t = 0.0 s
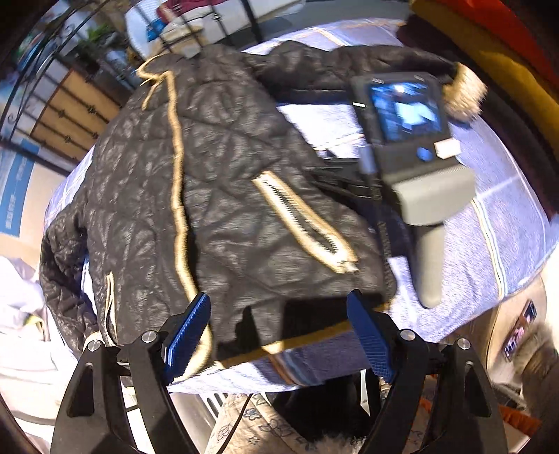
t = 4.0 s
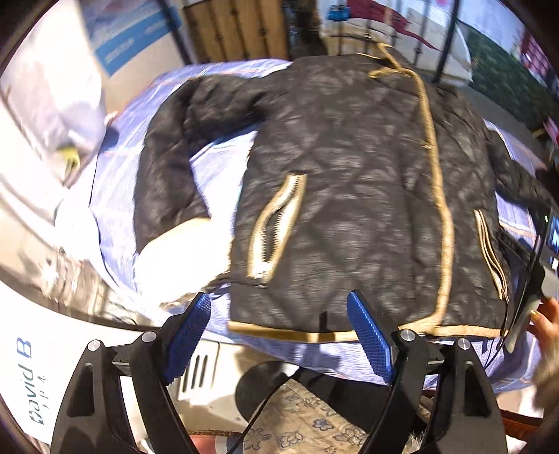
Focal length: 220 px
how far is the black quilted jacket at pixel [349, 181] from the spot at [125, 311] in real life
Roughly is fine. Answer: 1.09 metres
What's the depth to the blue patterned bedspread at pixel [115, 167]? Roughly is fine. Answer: 0.37 metres
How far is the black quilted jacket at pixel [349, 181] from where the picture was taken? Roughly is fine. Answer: 0.24 metres
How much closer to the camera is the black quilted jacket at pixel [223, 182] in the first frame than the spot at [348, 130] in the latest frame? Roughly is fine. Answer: 0.04 metres
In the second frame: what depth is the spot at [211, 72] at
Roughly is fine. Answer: 0.50 metres
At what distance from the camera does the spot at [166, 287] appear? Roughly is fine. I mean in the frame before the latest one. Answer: 0.21 metres
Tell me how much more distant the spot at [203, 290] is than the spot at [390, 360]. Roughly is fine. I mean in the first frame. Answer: 0.14 metres
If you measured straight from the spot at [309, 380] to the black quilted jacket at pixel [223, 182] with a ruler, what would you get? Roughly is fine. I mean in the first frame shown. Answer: 0.26 metres
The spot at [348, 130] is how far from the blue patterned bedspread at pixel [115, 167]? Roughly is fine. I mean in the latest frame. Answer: 0.49 metres
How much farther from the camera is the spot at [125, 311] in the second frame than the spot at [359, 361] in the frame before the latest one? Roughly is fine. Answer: 0.59 metres
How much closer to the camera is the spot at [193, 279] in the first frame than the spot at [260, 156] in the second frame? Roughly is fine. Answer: 0.06 metres
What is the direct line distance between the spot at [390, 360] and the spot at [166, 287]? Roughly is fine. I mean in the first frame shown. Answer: 0.22 metres
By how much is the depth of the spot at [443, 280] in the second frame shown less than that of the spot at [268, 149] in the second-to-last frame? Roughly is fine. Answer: 0.07 metres
